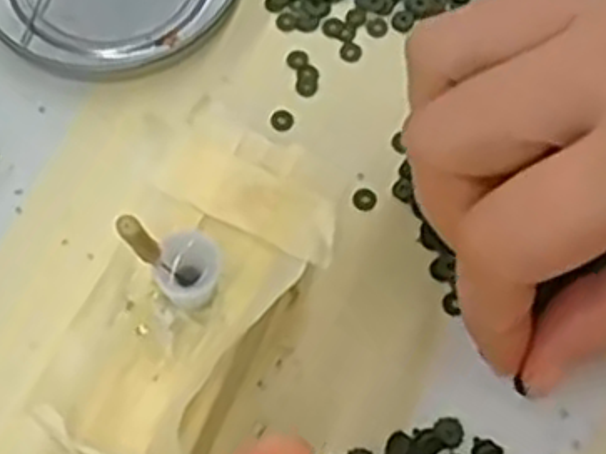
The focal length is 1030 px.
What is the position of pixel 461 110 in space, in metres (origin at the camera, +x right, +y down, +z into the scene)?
(0.034, -0.025, 0.222)

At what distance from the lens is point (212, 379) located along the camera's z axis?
0.215m

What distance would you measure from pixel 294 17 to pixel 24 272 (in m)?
0.102

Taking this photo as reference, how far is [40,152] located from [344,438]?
0.351 feet

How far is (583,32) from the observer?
21.3 cm

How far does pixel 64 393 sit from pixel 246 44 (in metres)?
0.114

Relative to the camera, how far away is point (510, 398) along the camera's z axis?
0.827 feet

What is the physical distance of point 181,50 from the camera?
28.0 centimetres

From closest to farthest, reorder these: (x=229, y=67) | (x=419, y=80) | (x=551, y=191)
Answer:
(x=551, y=191) → (x=419, y=80) → (x=229, y=67)

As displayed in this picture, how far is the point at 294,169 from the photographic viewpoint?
23.4 centimetres

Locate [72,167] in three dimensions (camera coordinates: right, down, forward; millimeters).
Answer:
(-61, -15, 267)

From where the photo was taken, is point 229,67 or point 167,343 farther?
point 229,67

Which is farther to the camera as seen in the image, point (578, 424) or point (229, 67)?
point (229, 67)

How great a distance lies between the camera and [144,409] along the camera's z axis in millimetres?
214

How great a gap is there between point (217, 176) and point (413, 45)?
0.172 ft

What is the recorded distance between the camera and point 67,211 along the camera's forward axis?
0.263 meters

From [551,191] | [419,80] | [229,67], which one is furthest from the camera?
[229,67]

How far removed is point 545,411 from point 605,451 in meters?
0.015

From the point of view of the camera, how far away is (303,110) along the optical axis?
276 millimetres

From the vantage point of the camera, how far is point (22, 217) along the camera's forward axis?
0.860 ft

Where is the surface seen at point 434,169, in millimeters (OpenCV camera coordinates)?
(28, -13, 225)

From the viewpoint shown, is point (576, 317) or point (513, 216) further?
point (576, 317)

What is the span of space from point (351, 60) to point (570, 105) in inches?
3.37
